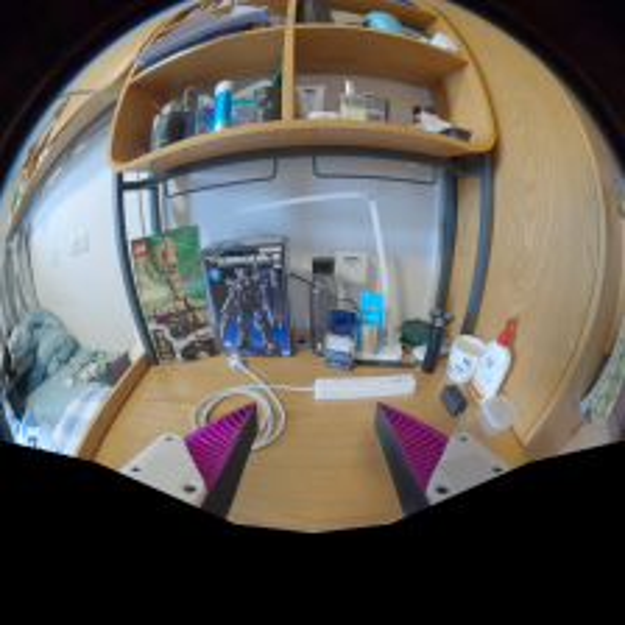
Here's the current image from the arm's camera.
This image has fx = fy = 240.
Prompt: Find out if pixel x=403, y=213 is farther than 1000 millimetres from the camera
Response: no

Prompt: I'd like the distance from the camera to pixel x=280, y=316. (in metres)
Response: 0.583 metres

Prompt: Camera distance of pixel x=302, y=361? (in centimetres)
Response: 62.9 centimetres

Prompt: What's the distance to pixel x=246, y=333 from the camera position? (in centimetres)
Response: 60.8 centimetres

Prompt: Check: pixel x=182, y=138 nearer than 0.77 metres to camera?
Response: yes

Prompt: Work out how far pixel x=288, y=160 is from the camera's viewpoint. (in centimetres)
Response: 58.1 centimetres

